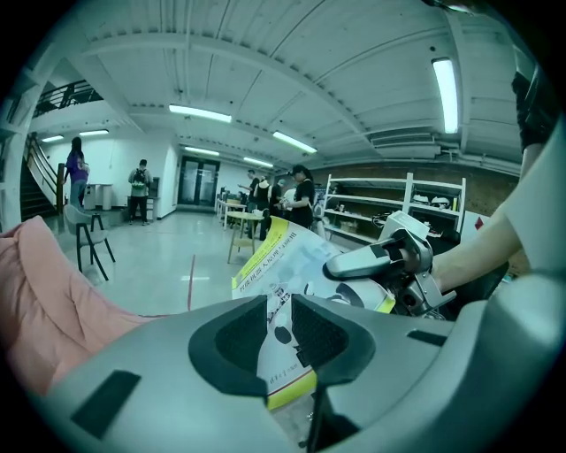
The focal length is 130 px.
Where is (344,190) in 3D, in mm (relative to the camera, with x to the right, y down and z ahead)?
(1737, -1026, 3431)

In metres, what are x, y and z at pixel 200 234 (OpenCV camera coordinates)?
(-1.876, 0.168, 2.810)

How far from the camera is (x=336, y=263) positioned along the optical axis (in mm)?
144

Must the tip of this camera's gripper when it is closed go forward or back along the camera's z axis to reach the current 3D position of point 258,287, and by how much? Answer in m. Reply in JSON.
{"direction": "forward", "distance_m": 0.081}

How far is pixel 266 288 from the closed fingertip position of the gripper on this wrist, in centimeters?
8.3

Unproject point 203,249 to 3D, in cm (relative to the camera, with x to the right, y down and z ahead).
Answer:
(-137.9, 38.0, 216.4)

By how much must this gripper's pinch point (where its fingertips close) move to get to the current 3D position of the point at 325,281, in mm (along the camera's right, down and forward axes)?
(43, 11, 38)

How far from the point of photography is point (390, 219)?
6.82 inches

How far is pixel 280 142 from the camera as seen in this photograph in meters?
3.447

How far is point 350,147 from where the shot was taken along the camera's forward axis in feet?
10.382

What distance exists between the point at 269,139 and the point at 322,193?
218.6 centimetres

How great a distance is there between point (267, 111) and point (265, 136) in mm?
911

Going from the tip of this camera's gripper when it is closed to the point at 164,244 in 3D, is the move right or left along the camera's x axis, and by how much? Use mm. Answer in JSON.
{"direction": "left", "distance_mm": 2124}

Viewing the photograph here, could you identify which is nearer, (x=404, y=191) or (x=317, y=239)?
(x=317, y=239)

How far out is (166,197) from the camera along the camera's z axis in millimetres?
3681

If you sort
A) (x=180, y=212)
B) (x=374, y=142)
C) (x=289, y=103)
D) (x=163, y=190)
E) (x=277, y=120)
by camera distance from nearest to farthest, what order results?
1. (x=289, y=103)
2. (x=374, y=142)
3. (x=277, y=120)
4. (x=163, y=190)
5. (x=180, y=212)

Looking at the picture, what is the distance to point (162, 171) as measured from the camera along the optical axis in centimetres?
304.7

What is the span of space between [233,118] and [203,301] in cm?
373.8

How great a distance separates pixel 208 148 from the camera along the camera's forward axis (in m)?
4.129

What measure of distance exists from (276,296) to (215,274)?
1.695 meters

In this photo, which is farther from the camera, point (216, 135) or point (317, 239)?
point (216, 135)

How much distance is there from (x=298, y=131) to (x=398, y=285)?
12.546 ft

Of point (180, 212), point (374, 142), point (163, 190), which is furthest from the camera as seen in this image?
point (180, 212)

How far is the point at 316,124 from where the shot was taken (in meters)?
2.524

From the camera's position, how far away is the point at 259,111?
2313 millimetres

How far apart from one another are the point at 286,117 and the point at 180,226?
375.4cm

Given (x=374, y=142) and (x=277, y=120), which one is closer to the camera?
(x=374, y=142)
